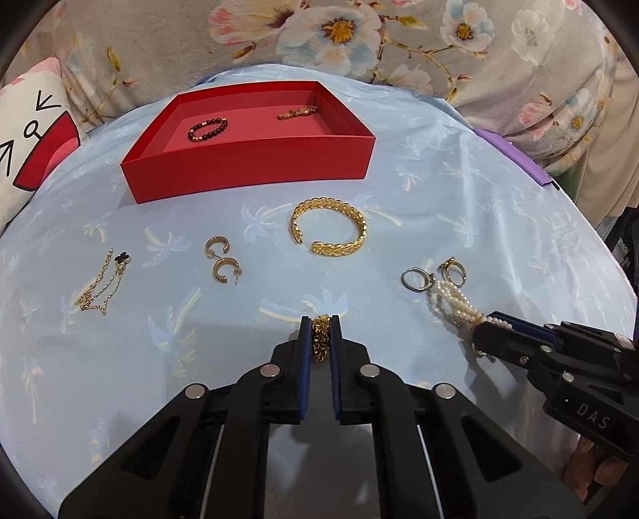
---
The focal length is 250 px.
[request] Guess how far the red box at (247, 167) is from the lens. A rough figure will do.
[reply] I'd say 20 centimeters.
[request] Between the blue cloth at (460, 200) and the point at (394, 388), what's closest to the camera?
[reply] That would be the point at (394, 388).
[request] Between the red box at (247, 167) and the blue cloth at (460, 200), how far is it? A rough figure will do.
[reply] About 23 centimeters apart.
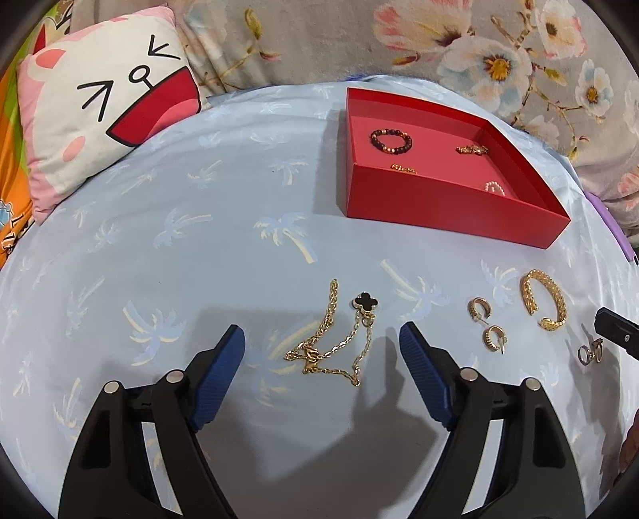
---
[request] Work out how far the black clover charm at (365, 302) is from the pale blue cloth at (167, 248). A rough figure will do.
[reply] I'd say 15 centimeters.
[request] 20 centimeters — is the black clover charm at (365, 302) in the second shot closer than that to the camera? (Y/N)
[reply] Y
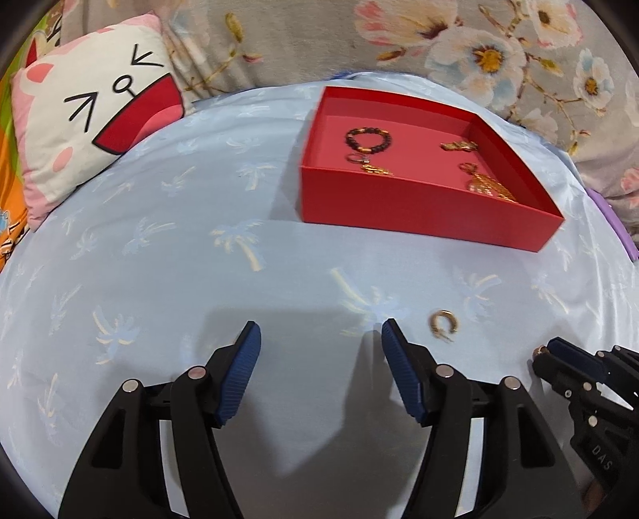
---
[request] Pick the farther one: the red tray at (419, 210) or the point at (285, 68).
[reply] The point at (285, 68), it's more distant.
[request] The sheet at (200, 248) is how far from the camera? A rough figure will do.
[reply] Maybe 16 centimeters.
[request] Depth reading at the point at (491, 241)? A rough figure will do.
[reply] 17 centimeters from the camera.
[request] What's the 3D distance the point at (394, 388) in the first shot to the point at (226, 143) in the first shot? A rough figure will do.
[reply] They're about 20 centimeters apart.
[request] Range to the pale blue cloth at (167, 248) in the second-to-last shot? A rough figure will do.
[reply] 16 centimeters, roughly.
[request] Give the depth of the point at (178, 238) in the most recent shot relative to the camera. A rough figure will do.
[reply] I'd estimate 17 centimeters.
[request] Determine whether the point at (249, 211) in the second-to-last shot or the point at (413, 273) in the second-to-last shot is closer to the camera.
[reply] That's the point at (413, 273) in the second-to-last shot.
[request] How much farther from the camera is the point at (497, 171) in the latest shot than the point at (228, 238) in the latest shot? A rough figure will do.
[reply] The point at (497, 171) in the latest shot sits 8 centimeters further back.
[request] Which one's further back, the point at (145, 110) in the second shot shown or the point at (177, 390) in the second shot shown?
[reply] That's the point at (145, 110) in the second shot shown.
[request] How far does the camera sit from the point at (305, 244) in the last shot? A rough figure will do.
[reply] It's 17 centimeters away.
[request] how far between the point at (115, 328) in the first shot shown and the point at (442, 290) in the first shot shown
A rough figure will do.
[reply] ~22 centimeters
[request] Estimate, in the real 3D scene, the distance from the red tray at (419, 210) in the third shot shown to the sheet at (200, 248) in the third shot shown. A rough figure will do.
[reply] ~16 centimeters
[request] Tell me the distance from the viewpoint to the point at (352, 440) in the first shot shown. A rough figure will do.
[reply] The camera is 9 centimeters from the point at (352, 440) in the first shot shown.
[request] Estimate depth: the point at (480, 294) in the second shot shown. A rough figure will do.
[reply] 15 centimeters or so.
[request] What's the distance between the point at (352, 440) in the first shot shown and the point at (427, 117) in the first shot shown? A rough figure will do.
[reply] Approximately 52 centimeters.
